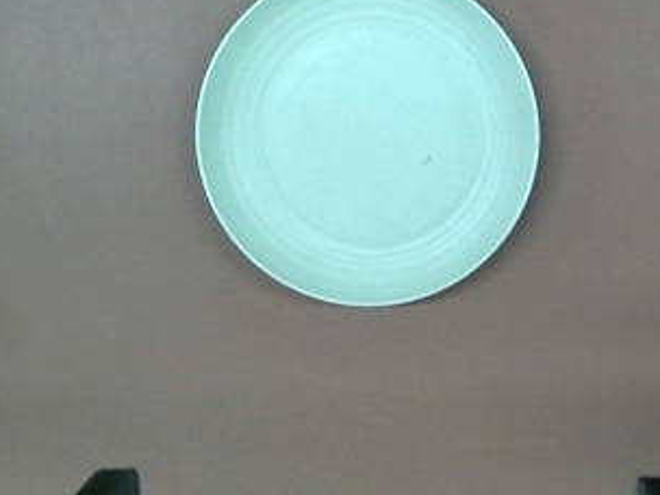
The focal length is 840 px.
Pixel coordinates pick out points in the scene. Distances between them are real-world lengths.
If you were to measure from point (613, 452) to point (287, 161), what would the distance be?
298 mm

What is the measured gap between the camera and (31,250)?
0.617m

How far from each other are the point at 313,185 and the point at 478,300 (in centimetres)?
13.6

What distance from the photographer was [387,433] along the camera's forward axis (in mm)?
590

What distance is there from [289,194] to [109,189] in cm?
12.7

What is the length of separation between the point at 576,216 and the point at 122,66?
1.068ft

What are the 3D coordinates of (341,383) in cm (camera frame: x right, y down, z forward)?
(1.0, 9.3, 59.2)

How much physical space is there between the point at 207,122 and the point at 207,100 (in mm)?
14

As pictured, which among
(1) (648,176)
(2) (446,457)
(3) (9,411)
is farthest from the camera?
(3) (9,411)

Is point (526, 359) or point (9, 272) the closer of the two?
point (526, 359)

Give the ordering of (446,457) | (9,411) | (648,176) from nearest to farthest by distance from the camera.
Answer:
(648,176) → (446,457) → (9,411)

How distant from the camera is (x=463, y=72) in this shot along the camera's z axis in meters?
0.547

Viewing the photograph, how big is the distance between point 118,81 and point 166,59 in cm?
3.6

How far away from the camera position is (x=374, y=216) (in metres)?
0.570

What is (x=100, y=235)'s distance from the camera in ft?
1.995

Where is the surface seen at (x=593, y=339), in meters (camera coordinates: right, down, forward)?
(0.180, 0.063, 0.560)

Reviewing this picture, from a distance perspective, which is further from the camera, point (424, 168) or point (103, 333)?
point (103, 333)

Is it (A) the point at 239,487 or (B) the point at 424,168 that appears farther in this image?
(A) the point at 239,487

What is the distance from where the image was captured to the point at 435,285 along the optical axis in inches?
22.04

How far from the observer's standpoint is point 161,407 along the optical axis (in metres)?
0.614

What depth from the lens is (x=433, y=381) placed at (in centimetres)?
58.1

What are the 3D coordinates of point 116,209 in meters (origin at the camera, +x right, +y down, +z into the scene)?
(-0.145, -0.027, 0.604)

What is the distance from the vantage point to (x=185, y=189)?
59.5cm
